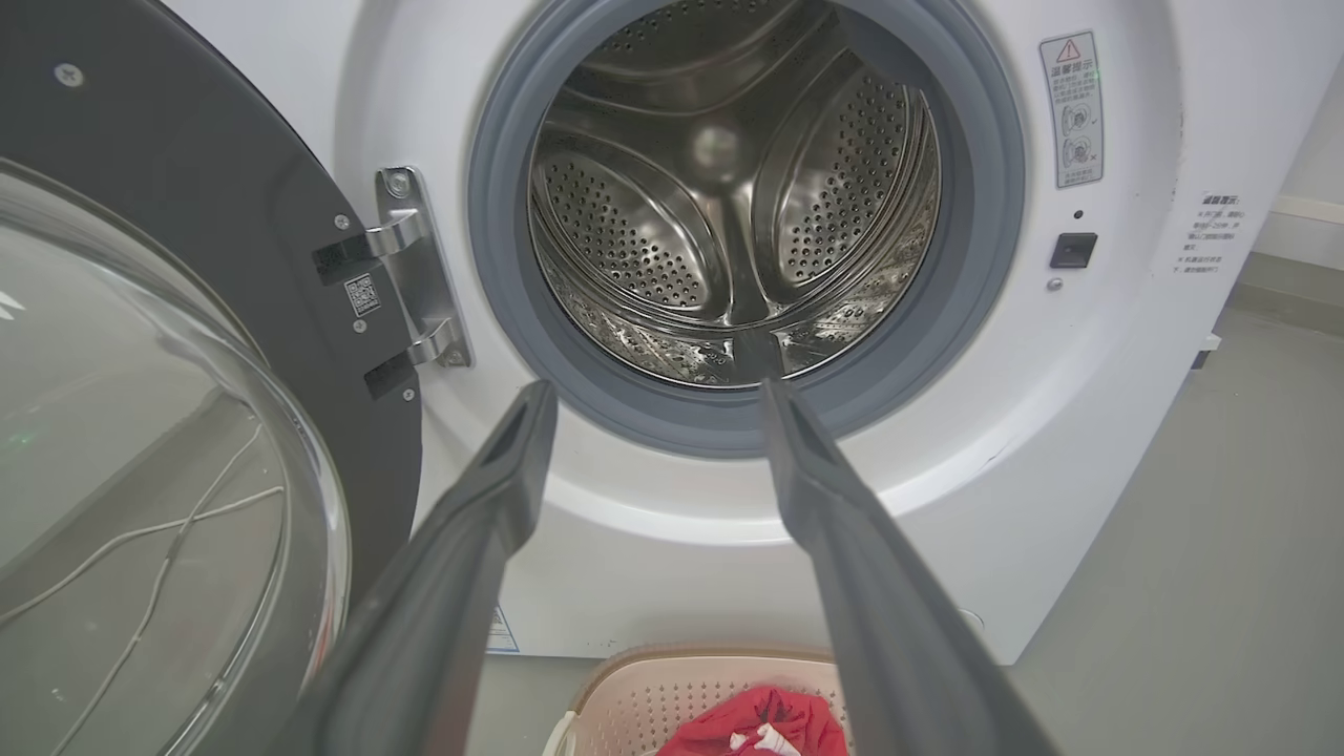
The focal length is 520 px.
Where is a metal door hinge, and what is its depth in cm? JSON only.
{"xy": [403, 239], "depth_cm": 31.1}
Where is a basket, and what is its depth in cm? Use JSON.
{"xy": [659, 684], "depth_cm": 46.1}
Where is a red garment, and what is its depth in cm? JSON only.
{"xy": [795, 712], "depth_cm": 43.3}
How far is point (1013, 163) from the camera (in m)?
0.284
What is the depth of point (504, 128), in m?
0.294
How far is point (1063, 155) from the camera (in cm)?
28.1
